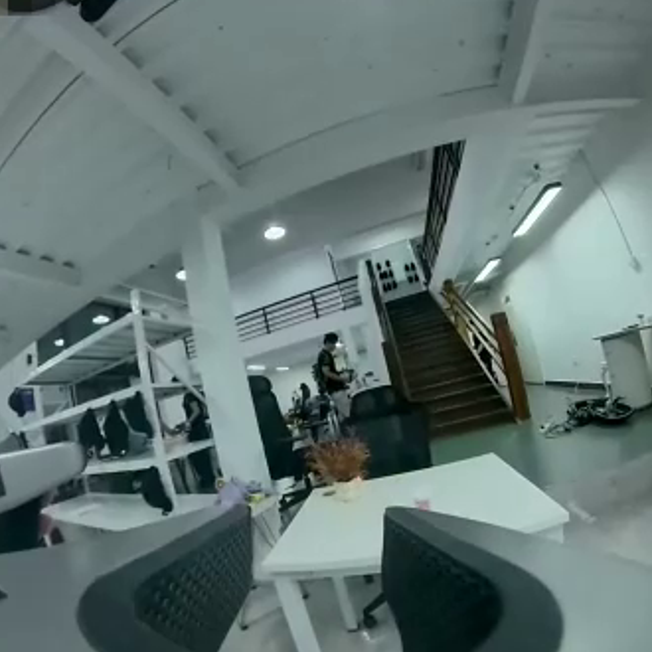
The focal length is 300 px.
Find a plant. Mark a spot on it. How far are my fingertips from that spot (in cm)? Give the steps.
Where the fingertips would meet: pixel (299, 498), depth ~ 10.7 cm
Plant: pixel (338, 461), depth ~ 100.8 cm
Ahead = object depth - fingertip depth = 100.8 - 10.7 = 90.1 cm
Right of the fingertips ~ 8.0 cm
Down from the fingertips ~ 30.7 cm
Distance = sqrt(ahead**2 + right**2 + down**2) = sqrt(90.1**2 + 8.0**2 + 30.7**2) = 95.5 cm
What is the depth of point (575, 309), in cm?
309.9
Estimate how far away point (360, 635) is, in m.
1.116
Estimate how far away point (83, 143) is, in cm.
121.0
